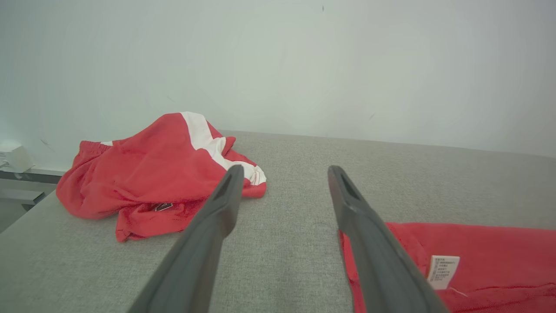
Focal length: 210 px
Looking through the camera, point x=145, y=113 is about 60.2 centimeters away.
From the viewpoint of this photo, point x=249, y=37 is 50.4 centimeters away.
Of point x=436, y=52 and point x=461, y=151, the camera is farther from point x=436, y=52.
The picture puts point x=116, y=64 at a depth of 53.8 centimeters.
